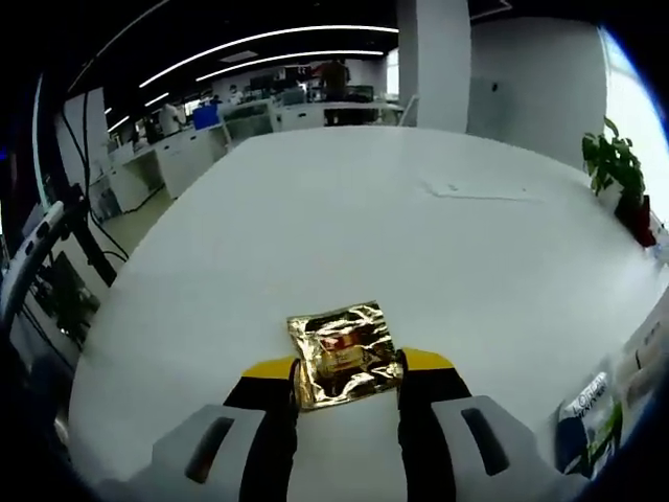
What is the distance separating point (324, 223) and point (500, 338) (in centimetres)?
20.8

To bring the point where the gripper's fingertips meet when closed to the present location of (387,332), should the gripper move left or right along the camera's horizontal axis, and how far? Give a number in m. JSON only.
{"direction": "right", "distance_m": 0.032}

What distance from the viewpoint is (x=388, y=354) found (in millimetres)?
116

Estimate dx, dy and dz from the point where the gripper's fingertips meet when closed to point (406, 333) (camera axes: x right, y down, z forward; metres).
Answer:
(0.049, 0.007, 0.016)

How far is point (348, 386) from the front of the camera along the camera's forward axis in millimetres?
109

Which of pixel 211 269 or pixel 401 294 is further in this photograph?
pixel 211 269

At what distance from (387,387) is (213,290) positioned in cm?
16.3

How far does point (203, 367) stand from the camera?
0.120m

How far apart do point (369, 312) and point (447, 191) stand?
0.252 metres

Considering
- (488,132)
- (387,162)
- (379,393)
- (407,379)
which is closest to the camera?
(407,379)

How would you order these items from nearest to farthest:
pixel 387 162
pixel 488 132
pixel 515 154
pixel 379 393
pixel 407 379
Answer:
pixel 407 379
pixel 379 393
pixel 387 162
pixel 515 154
pixel 488 132

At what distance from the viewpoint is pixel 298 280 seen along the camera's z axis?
0.183 m

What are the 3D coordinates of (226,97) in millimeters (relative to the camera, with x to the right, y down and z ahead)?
(-2594, -3503, 3689)

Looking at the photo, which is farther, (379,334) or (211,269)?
(211,269)

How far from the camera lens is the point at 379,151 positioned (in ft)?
1.506

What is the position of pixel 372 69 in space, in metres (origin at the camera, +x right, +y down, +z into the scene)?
(0.787, -4.262, 3.884)

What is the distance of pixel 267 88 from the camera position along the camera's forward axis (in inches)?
147.85

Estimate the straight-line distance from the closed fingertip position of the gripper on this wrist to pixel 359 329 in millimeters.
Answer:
15

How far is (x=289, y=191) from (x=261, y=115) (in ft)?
4.715

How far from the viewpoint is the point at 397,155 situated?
434 mm

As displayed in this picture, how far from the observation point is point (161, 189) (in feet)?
7.659

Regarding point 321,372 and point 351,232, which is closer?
point 321,372

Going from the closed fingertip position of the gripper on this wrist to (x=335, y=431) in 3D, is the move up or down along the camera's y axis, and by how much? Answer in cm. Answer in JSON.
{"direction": "down", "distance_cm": 5.1}

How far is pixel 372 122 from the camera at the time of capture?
97.53 inches

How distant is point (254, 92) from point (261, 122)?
3.780 metres

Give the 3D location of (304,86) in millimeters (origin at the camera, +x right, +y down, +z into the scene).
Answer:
(-724, -3438, 3667)

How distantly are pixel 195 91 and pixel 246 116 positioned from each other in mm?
4218
